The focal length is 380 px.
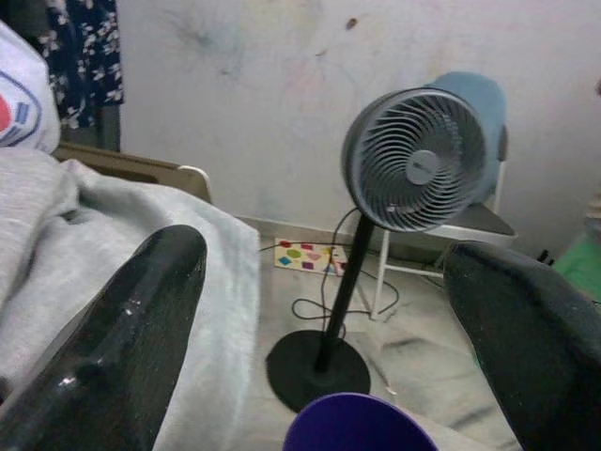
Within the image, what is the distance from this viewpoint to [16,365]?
0.139 meters

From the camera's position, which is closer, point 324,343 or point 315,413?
point 315,413

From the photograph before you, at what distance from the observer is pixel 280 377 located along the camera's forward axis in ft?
3.277

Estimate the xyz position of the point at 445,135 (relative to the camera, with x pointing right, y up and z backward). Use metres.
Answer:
(0.250, 0.158, -0.672)

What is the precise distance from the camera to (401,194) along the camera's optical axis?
2.302ft

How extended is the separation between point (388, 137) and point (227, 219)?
42.6 cm

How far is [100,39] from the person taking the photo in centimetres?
96.4

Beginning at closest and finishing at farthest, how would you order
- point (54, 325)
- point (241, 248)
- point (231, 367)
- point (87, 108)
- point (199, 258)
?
point (199, 258), point (54, 325), point (231, 367), point (241, 248), point (87, 108)

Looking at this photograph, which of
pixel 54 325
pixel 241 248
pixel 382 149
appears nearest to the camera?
pixel 54 325

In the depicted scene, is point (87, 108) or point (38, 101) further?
point (87, 108)

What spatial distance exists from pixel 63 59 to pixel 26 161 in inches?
28.01

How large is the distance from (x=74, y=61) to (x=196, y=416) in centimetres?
84.6

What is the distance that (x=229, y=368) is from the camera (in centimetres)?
21.0

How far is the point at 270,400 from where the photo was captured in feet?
3.120

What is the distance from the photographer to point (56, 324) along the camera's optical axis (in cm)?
15.3

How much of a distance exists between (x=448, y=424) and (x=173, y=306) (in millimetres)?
1147

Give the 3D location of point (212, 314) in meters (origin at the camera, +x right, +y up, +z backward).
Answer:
(-0.052, -0.051, -0.219)

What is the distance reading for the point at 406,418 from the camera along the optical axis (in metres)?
0.672

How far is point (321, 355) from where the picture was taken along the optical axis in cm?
101.4

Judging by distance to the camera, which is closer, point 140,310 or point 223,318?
point 140,310

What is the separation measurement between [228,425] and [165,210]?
0.124m

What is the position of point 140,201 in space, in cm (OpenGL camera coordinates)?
(-10.0, 1.5, -23.4)

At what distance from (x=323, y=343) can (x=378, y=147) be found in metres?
0.562
